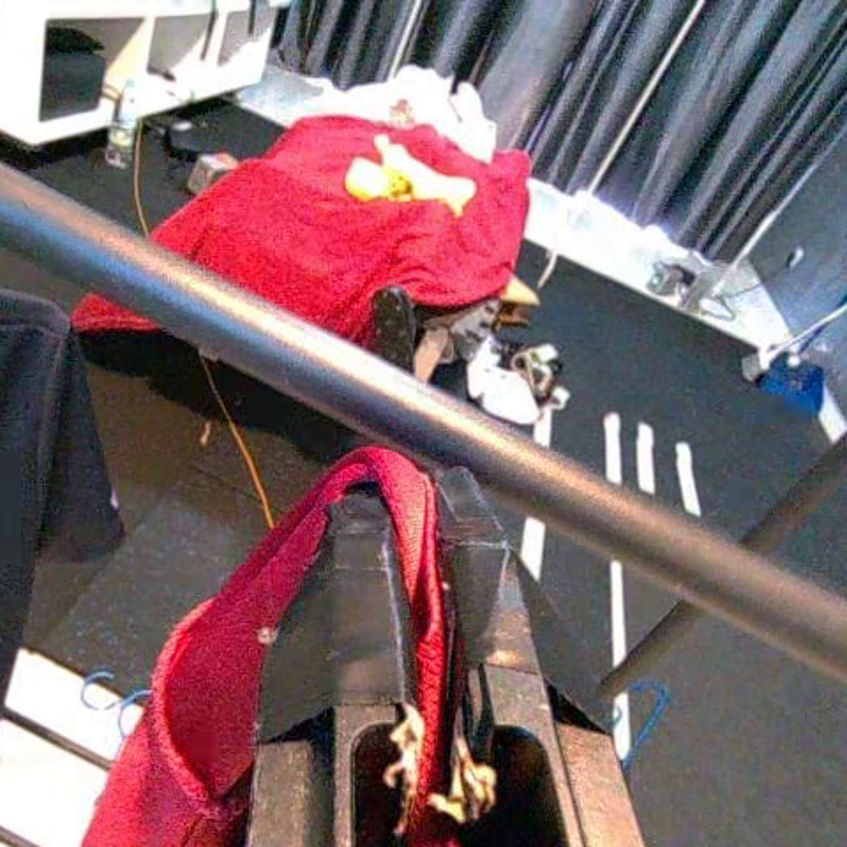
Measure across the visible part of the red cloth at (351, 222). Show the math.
Real size ≈ 60.3 cm
Edge pixels: (215, 185), (513, 266)
Size in pixels = √((513 - 215)² + (266 - 185)²) = 309 px
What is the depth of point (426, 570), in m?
0.079
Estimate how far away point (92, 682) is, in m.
0.960
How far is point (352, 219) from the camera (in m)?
1.272
